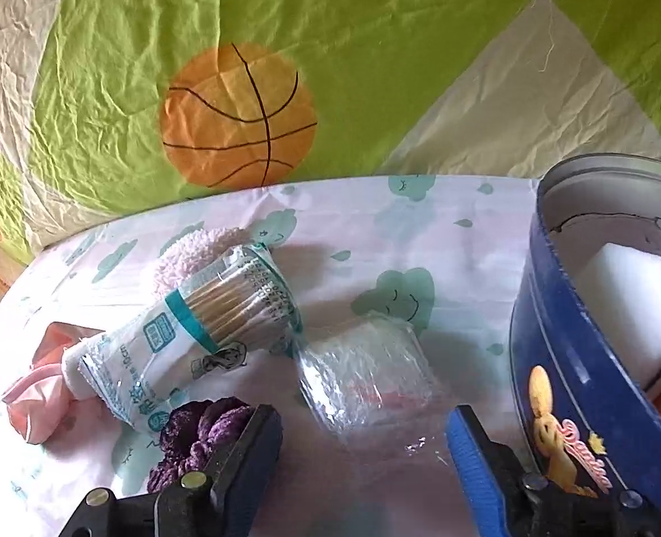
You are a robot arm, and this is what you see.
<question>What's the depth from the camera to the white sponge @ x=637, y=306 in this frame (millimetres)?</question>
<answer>Looks like 83 millimetres.</answer>
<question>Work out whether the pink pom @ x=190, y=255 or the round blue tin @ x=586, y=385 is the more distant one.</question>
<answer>The pink pom sits farther back.</answer>
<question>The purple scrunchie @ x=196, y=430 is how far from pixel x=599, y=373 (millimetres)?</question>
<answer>140 millimetres</answer>
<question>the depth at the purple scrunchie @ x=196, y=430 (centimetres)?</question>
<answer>The depth is 12.1 centimetres.</answer>
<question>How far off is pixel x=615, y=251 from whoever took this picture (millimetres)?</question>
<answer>Around 108 millimetres.</answer>
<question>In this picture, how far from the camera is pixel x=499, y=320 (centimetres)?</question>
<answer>The depth is 16.2 centimetres.</answer>
